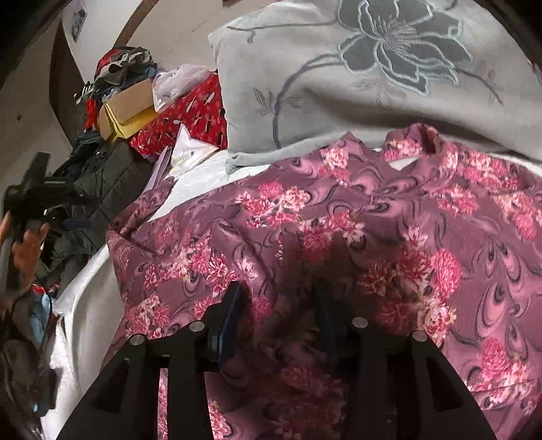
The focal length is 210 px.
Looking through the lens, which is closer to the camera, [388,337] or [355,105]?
[388,337]

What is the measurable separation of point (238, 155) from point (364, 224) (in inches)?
9.25

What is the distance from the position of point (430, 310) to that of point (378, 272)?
0.119 ft

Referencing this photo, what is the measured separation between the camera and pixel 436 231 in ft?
0.31

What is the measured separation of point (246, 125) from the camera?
259mm

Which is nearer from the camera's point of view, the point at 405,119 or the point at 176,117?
the point at 405,119

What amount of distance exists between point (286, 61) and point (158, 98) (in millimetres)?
530

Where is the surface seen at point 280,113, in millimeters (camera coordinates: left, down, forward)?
(-7, -144, 227)

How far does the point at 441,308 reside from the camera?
0.07 metres

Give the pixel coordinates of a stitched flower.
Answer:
[391, 42]

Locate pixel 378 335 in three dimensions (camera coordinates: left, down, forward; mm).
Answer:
(-39, 40, 64)

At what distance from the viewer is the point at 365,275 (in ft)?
0.34

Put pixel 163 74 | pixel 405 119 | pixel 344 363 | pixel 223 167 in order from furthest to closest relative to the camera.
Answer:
pixel 163 74 → pixel 223 167 → pixel 405 119 → pixel 344 363

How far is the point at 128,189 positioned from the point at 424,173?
59.1 centimetres

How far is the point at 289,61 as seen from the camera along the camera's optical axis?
0.18 meters

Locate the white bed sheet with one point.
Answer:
[88,305]

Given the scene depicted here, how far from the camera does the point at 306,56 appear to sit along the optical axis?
0.17 meters

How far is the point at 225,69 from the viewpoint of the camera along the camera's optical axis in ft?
0.75

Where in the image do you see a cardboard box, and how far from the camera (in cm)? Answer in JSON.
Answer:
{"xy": [129, 105], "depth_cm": 56.8}

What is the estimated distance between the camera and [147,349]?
5.9cm
